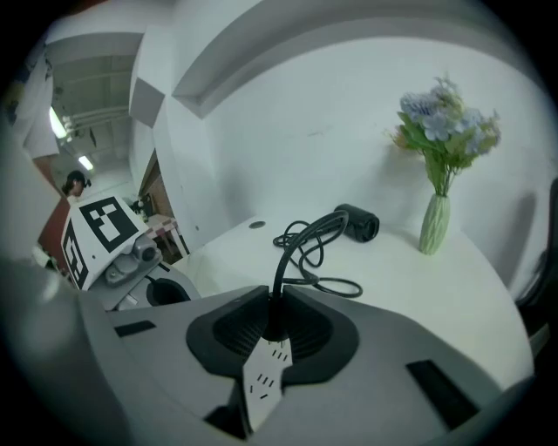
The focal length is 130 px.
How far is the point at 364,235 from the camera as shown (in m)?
0.285

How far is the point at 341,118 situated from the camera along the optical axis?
12.09 inches

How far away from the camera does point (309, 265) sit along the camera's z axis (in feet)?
0.868

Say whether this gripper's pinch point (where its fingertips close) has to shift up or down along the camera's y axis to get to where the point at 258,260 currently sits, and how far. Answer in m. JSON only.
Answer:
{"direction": "down", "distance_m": 0.044}

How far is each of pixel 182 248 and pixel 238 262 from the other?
4.126ft

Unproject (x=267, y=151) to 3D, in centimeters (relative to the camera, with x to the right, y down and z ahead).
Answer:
(-4.9, -27.1, 47.2)

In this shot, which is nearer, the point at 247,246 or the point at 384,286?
the point at 384,286

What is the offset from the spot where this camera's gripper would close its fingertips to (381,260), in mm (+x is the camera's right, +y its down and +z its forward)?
(222, 29, 127)

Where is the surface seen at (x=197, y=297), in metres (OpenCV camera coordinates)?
(-0.105, 0.098, 0.139)

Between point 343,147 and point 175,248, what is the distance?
2.870m

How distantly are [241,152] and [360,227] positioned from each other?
0.548 metres

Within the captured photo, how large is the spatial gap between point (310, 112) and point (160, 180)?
2010 mm

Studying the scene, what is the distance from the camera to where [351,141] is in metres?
0.319

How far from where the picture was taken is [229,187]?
0.662 meters

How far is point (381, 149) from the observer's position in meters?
0.284

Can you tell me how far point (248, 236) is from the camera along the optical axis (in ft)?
1.467

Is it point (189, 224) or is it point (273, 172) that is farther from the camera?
point (189, 224)

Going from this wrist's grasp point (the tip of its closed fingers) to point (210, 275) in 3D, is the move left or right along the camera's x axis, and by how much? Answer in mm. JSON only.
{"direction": "left", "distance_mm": 159}

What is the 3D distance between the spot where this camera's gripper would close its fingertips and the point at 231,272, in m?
0.219

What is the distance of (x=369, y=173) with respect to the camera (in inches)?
12.87

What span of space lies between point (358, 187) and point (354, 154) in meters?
0.099

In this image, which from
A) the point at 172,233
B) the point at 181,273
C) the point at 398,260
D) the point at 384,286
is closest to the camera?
the point at 181,273

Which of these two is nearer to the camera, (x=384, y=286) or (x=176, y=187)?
(x=384, y=286)

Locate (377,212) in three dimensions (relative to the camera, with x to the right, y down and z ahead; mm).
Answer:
(297, -28, 350)

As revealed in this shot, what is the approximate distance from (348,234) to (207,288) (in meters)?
0.368

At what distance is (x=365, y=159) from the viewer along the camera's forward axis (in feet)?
1.045

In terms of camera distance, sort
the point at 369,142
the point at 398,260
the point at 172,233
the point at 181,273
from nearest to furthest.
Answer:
1. the point at 181,273
2. the point at 398,260
3. the point at 369,142
4. the point at 172,233
